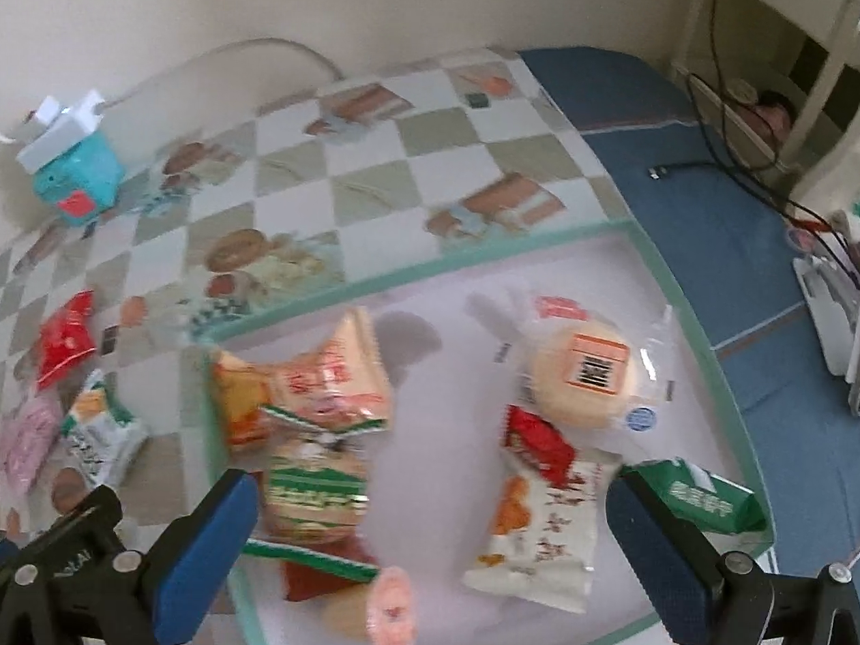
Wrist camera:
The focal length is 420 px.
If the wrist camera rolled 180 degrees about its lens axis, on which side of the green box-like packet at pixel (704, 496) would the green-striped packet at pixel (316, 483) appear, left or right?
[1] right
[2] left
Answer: [1] right
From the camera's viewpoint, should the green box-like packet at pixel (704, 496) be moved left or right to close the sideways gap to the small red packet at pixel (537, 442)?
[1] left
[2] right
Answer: [1] left
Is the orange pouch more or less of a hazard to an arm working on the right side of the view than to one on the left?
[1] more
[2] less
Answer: [2] less
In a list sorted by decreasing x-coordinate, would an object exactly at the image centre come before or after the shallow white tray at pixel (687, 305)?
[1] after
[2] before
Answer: [1] after
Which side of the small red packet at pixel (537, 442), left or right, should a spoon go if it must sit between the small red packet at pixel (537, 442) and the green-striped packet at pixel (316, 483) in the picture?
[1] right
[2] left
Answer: [2] left
